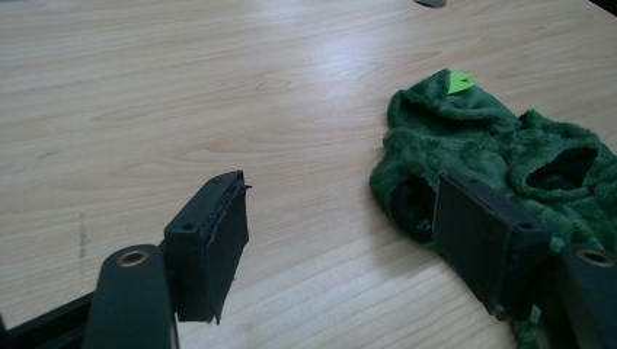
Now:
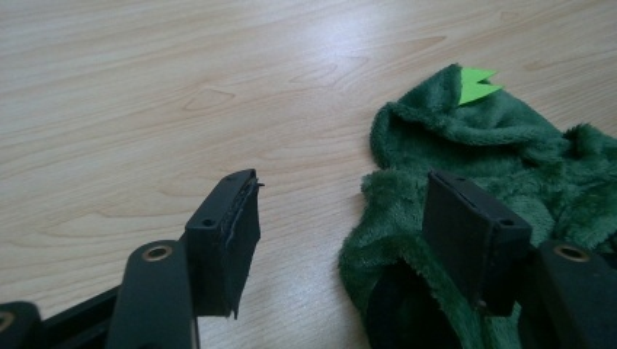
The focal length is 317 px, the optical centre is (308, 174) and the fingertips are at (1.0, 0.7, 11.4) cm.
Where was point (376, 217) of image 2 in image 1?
[393, 155]
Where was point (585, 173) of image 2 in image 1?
[528, 137]
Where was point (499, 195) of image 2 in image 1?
[473, 149]
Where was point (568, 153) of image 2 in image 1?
[520, 128]
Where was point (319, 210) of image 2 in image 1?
[355, 155]
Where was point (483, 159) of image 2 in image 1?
[463, 130]
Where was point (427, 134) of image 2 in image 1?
[426, 112]
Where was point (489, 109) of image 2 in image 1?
[468, 97]
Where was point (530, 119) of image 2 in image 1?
[495, 106]
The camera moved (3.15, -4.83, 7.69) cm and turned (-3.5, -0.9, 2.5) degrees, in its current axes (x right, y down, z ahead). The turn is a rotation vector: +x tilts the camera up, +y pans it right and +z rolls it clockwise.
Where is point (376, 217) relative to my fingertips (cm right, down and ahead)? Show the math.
In image 1: (393, 155)
Lens distortion: small
With the camera's turn undone = (393, 155) rotated by (3.5, 0.9, -2.5) degrees = (398, 132)
Shift in y = 132 - 217 = -85 px
Pixels from centre = 132 - 174 = -42 px
Depth = (focal length * move down - pixels from centre * move ahead) / shift = (317 * (-4.83) - (-42) * 7.69) / (-85) = (-1531.11 - (-322.98)) / (-85) = -1208.13 / (-85) = 14.2 cm
Right of the camera = (x - centre x) * depth / focal length = (376 - 308) * 14.2 / 317 = 3.0 cm
Down from the camera = (y - centre y) * depth / focal length = (217 - 174) * 14.2 / 317 = 1.9 cm
Offset = (right, down, depth) - fingertips = (3.0, 1.9, 14.2) - (1.0, 0.7, 11.4) = (2.0, 1.2, 2.8) cm
Between the fingers? no
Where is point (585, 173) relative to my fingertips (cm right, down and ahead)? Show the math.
In image 1: (528, 137)
Lens distortion: small
With the camera's turn undone = (528, 137) rotated by (3.5, 0.9, -2.5) degrees = (535, 107)
Shift in y = 107 - 173 = -66 px
Pixels from centre = 107 - 174 = -67 px
Depth = (focal length * move down - pixels from centre * move ahead) / shift = (317 * (-4.83) - (-67) * 7.69) / (-66) = (-1531.11 - (-515.23)) / (-66) = -1015.88 / (-66) = 15.4 cm
Right of the camera: about 13.6 cm
Down from the camera: about -0.1 cm
Offset = (right, down, depth) - fingertips = (13.6, -0.1, 15.4) - (1.0, 0.7, 11.4) = (12.6, -0.8, 4.0) cm
Between the fingers? no
